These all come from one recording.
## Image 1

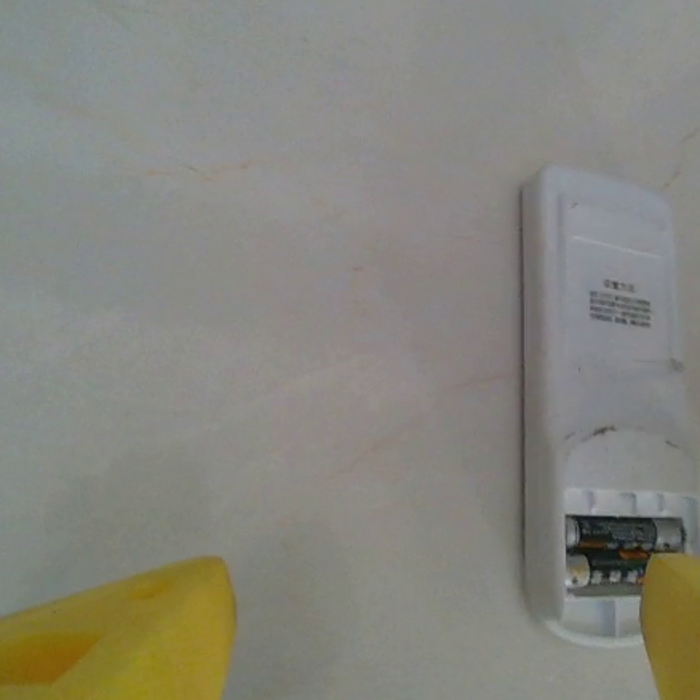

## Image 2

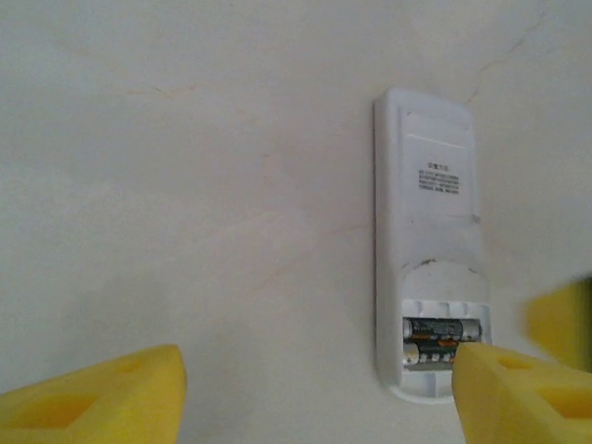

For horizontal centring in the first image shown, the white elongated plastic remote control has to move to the left.
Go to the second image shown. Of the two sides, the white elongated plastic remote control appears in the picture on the right.
